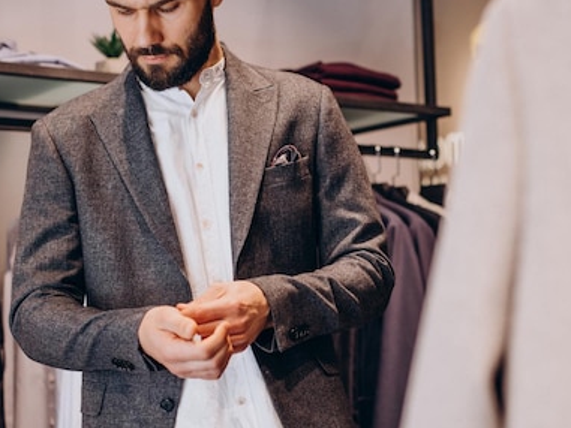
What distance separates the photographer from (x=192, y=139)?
172cm

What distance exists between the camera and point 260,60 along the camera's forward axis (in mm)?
3337

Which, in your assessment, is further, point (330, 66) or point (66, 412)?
point (330, 66)

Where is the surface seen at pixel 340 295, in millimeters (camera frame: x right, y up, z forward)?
(79, -116, 1600)

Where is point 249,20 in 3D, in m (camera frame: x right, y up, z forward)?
(-0.11, 0.57, 3.32)

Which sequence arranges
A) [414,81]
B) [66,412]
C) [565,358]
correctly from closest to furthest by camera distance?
[565,358]
[66,412]
[414,81]

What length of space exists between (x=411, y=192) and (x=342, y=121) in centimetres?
182

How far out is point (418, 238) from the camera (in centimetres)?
292

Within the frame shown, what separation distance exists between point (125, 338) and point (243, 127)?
37cm

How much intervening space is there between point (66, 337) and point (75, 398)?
865mm

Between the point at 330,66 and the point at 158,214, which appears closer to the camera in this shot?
the point at 158,214

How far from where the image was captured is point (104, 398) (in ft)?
5.27

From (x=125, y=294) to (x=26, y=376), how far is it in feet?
2.87

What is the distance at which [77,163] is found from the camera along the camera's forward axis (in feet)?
5.43

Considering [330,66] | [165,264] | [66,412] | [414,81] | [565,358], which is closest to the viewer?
[565,358]

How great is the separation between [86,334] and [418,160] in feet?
7.34

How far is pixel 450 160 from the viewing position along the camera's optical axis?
363 cm

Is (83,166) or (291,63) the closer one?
(83,166)

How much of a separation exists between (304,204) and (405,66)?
207 centimetres

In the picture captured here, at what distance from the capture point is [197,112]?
173cm

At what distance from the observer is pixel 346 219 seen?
5.55 feet

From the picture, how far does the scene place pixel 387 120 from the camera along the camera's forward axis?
3.27 meters

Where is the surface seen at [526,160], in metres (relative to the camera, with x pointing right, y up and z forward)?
(0.17, 0.04, 0.81)
